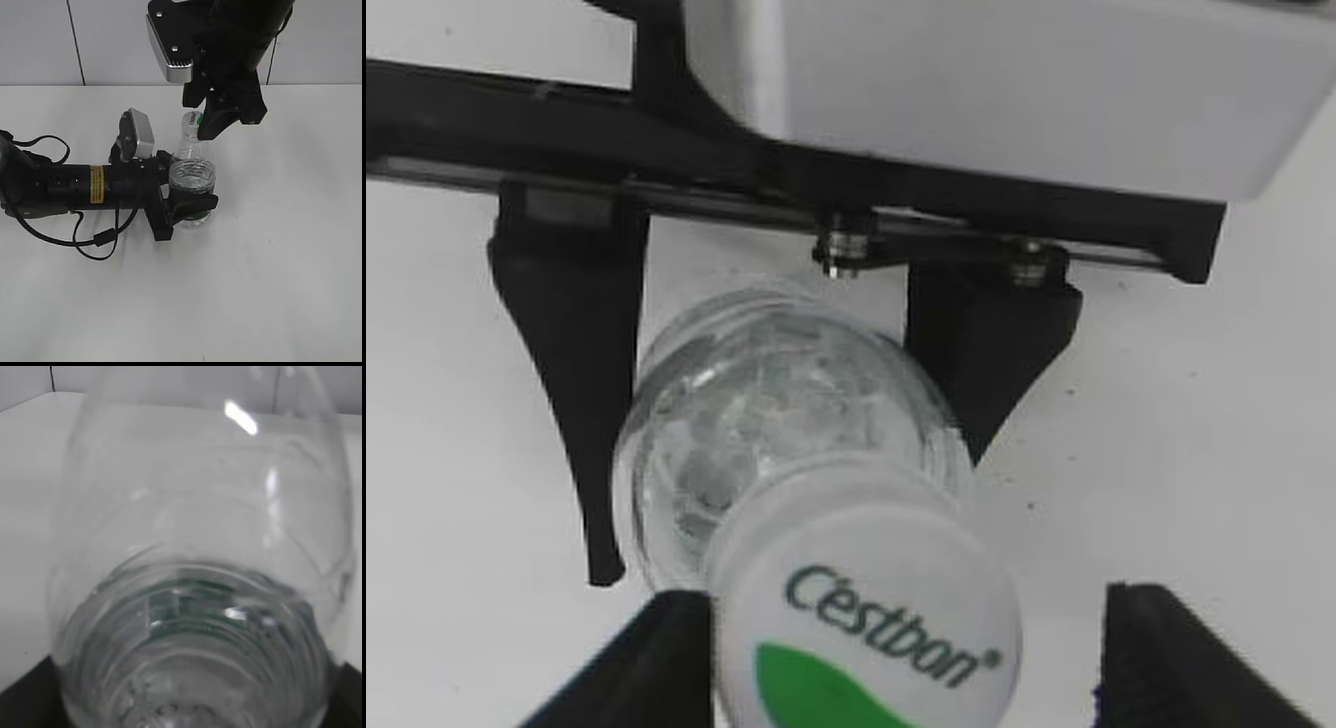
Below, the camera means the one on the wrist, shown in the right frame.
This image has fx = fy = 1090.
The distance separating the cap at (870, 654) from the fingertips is 1 inch.
